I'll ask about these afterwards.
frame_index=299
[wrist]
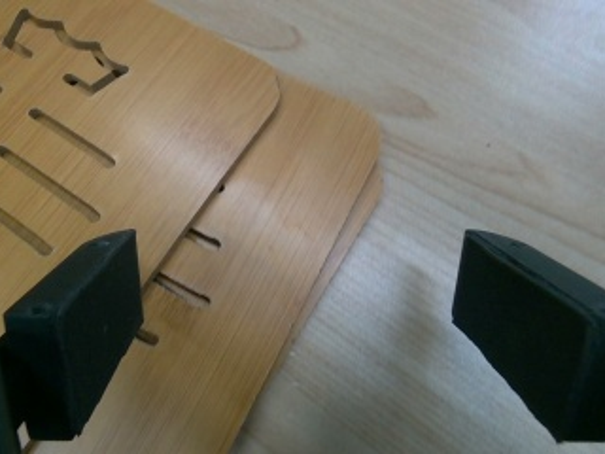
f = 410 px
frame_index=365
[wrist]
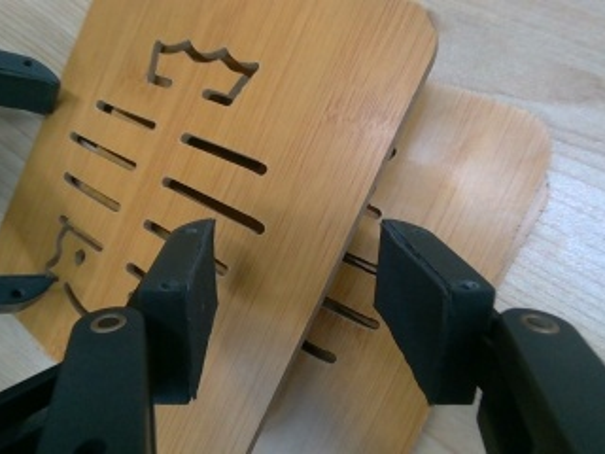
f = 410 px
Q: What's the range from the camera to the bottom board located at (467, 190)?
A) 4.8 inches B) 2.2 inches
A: A
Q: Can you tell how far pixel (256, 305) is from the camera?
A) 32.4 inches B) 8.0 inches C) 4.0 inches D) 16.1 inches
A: C
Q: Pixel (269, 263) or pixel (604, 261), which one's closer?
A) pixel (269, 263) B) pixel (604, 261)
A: A
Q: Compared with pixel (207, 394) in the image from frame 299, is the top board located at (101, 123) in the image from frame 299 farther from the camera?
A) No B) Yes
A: B
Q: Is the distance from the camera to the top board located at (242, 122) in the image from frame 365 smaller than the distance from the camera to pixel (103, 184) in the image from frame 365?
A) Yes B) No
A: A
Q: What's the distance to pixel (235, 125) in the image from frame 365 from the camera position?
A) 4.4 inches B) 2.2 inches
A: A
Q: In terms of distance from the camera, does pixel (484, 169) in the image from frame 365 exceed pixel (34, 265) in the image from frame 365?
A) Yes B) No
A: B
